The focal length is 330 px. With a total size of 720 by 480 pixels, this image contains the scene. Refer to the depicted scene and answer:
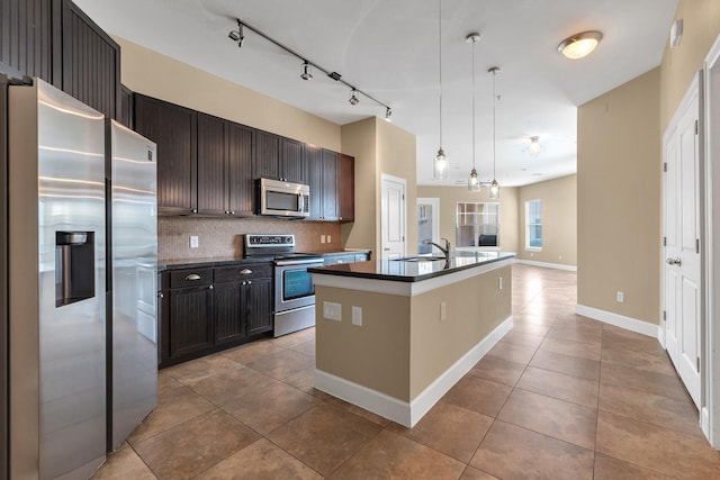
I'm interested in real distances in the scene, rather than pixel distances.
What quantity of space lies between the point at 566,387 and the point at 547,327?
170 cm

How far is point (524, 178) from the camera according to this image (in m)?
10.1

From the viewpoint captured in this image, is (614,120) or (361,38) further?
(614,120)

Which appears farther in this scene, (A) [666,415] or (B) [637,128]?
(B) [637,128]

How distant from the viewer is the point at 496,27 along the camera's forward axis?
9.10ft

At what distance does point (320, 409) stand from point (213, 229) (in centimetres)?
245

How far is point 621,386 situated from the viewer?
2.45 meters

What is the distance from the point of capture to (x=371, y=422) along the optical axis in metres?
2.01

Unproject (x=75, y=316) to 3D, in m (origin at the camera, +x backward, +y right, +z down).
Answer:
(-1.44, -1.25, 0.34)

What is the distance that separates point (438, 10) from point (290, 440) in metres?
3.19

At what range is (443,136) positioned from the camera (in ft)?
19.7

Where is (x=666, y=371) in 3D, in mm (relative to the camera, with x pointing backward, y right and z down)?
(-2705, 2540, 1091)

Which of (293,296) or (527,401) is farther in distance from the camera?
(293,296)

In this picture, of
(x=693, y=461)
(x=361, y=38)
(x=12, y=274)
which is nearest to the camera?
(x=12, y=274)

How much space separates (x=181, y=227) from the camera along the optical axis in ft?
11.3

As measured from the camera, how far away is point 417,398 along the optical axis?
202 cm

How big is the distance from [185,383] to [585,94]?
5427mm

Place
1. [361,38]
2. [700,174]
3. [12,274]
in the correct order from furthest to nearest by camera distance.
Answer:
[361,38] → [700,174] → [12,274]

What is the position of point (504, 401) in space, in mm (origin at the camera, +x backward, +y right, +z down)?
(-2238, 991, 1111)

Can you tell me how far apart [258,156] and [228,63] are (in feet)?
3.24

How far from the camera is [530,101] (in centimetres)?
440

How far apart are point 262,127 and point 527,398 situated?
399 cm

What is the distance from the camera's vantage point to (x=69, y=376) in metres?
1.40
